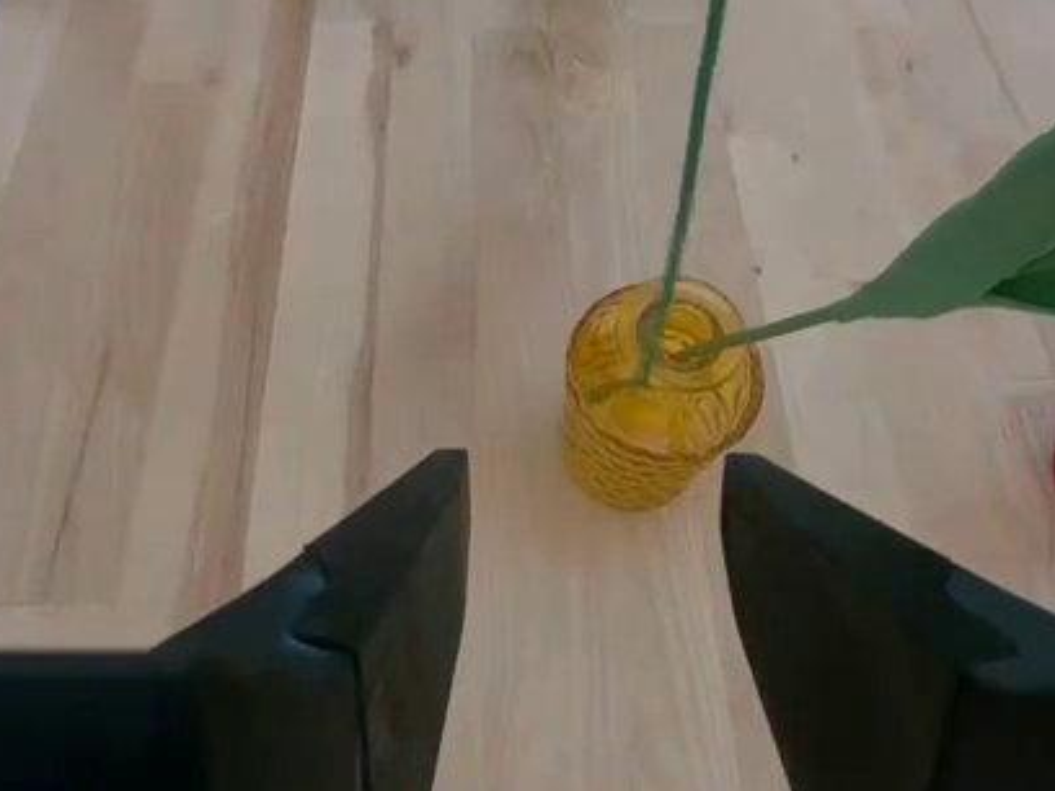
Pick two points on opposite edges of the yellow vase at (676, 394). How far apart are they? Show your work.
Actual span ≈ 6.9 cm
Edge pixels: (567, 394), (761, 394)
Apparent span = 761 − 567 = 194 px
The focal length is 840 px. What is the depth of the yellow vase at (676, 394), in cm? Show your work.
Distance from the camera = focal length × actual span / apparent span = 840 × 6.9 / 194 = 29.9 cm
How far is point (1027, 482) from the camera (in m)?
0.376
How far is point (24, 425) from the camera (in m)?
0.353
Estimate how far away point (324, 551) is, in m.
0.074
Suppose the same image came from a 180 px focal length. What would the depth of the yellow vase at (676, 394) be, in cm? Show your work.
Distance from the camera = focal length × actual span / apparent span = 180 × 6.9 / 194 = 6.4 cm
